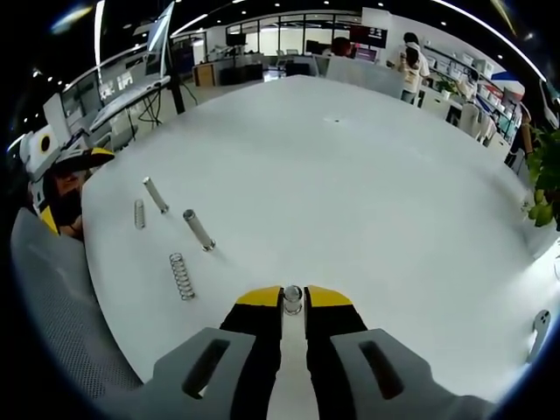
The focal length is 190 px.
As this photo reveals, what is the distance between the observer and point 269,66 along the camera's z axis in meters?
4.152

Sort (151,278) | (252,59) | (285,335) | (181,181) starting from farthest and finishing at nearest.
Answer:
(252,59) > (181,181) > (151,278) > (285,335)

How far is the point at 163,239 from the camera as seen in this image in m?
0.197

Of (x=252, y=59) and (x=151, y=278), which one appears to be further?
(x=252, y=59)

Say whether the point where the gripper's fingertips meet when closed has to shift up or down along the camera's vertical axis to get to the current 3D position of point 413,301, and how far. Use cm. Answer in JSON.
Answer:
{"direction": "down", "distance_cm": 4.0}

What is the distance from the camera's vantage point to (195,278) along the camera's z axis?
0.167m

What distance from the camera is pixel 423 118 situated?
1.855 feet

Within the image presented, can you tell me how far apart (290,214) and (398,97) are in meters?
1.028

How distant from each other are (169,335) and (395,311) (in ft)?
0.742

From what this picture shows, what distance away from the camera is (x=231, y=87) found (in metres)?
3.816

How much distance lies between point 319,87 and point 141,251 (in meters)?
0.885

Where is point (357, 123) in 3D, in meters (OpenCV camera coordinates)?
(0.184, -0.214, 0.424)

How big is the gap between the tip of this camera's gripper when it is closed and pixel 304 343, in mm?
59

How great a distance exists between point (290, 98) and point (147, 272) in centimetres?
62.6

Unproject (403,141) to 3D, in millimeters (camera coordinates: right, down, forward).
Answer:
(295, -163, 379)

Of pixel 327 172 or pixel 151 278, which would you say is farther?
pixel 327 172

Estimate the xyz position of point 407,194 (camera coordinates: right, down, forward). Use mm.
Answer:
(191, -18, 249)

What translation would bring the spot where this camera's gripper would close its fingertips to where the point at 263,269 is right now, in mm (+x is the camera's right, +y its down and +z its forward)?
(-27, 2, 52)

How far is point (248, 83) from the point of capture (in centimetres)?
407.7

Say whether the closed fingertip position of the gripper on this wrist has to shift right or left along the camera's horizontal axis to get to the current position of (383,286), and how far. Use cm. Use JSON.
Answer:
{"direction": "right", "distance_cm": 9.6}

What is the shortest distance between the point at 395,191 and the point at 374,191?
40 millimetres

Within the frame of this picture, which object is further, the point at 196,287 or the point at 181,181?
the point at 181,181

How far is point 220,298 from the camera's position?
6.10 inches

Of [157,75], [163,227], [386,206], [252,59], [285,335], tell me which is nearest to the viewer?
[285,335]

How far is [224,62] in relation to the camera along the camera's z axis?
3602mm

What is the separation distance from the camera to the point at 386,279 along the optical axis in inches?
6.47

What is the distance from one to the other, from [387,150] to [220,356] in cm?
40.9
